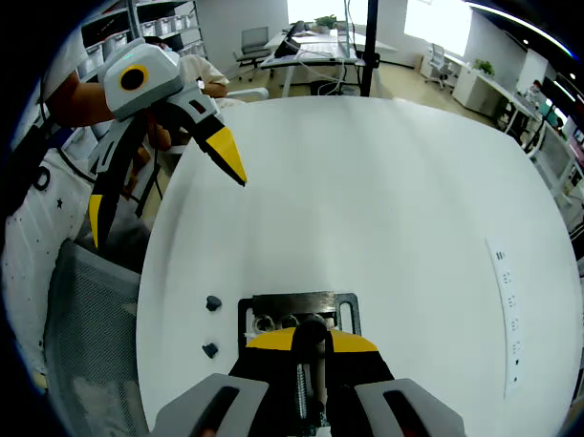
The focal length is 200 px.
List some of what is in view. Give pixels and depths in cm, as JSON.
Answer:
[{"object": "stopper", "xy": [311, 330], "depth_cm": 11.1}]

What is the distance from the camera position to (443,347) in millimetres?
159

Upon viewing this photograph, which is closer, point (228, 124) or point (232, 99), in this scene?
point (228, 124)

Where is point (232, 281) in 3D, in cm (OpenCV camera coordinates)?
(-7.5, 7.9, 23.9)

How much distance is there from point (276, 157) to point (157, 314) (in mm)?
322

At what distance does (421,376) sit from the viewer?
0.146 meters

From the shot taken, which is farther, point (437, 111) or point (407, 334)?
point (437, 111)

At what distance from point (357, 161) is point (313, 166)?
7.9 cm

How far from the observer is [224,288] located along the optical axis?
0.770ft

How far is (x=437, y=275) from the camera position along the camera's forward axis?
0.212 meters

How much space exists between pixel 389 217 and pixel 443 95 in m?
3.520

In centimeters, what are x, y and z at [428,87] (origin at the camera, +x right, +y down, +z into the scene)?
(218.5, -226.0, 226.0)

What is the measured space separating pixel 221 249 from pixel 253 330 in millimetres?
131

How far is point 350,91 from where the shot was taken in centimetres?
181.5

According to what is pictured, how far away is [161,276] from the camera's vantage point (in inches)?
9.87

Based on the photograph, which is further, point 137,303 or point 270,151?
point 270,151

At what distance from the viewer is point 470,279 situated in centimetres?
19.8

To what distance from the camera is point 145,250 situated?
34.3 centimetres
